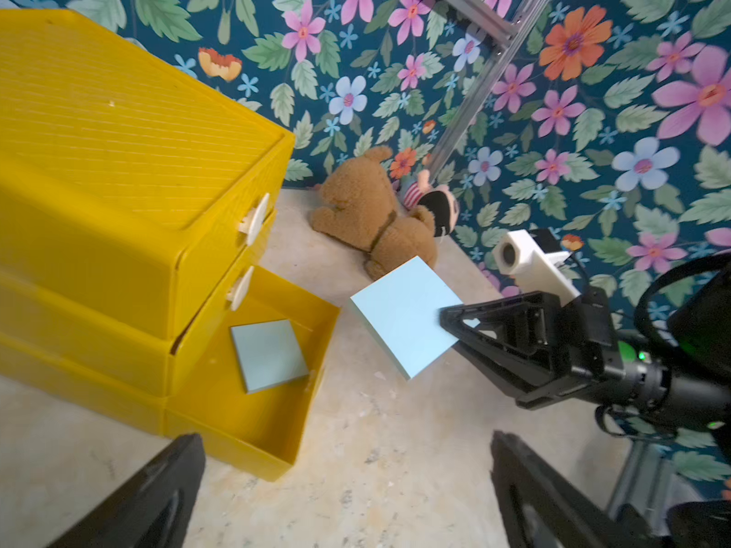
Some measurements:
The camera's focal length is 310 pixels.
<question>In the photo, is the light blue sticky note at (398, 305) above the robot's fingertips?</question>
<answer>Yes</answer>
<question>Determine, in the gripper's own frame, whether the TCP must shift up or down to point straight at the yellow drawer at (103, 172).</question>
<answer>Up</answer>
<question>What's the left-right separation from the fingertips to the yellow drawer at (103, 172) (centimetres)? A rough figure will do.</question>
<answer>Left by 13 centimetres</answer>
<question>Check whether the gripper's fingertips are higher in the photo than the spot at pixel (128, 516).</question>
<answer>Yes</answer>
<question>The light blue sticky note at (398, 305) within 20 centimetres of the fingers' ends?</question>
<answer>Yes</answer>
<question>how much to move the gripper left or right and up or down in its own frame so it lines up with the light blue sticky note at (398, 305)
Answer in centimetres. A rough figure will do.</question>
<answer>Right by 4 centimetres, then down by 4 centimetres</answer>
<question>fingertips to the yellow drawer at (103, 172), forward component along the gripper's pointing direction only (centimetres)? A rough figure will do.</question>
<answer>10 centimetres</answer>
